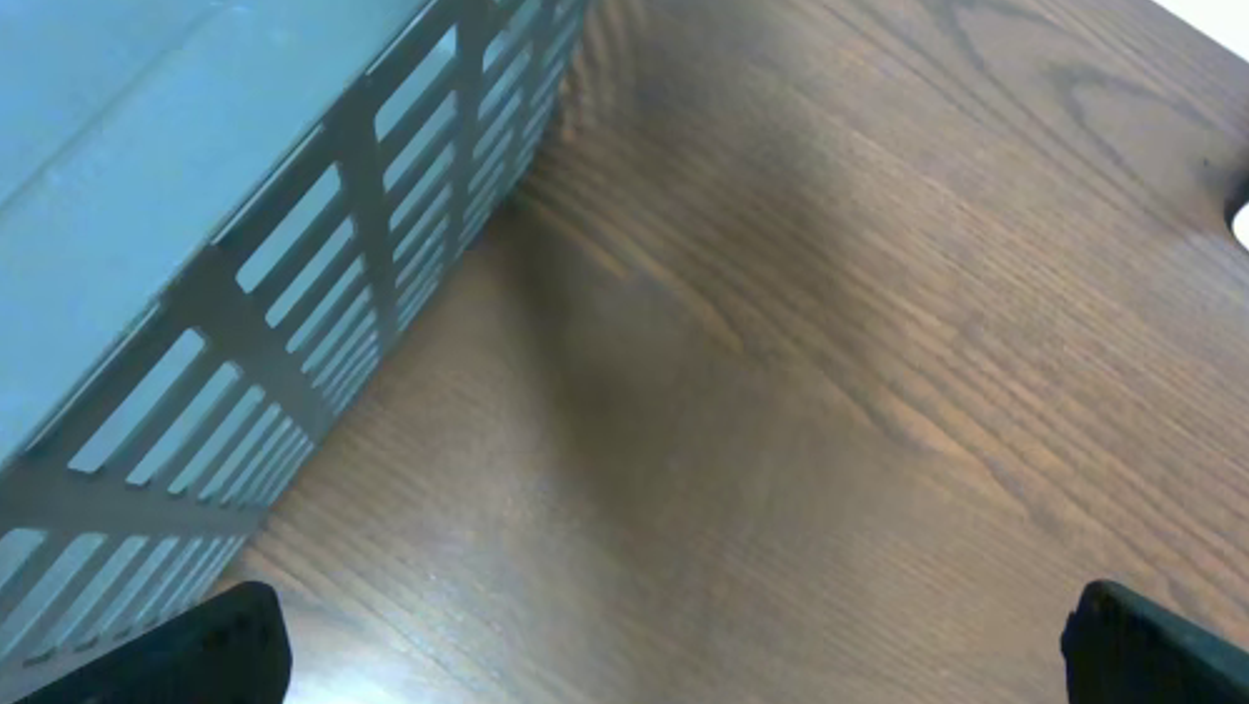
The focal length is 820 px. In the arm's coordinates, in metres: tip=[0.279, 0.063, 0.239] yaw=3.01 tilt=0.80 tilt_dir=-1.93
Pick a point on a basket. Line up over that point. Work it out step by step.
Basket: pixel (198, 139)
Going straight down, the gripper lands at: (517, 613)
Gap right in the image ≈ -0.056 m
Gap up in the image ≈ 0.052 m
Image right, in the arm's axes = (cos(yaw), sin(yaw)) = (cos(3.01), sin(3.01)) = (-0.991, 0.131)
Image up, in the arm's axes = (-sin(yaw), cos(yaw)) = (-0.131, -0.991)
Move = gap right · image right + gap up · image up = -0.056 · (-0.991, 0.131) + 0.052 · (-0.131, -0.991) = (0.049, -0.059) m
Target = tip + move = (0.279, 0.063) + (0.049, -0.059) = (0.328, 0.004) m
Distance to move = √(0.049² + (-0.059)²) = 0.077 m
Lined up before moving (within 0.02 m)? 0.077 ≥ 0.02, so no
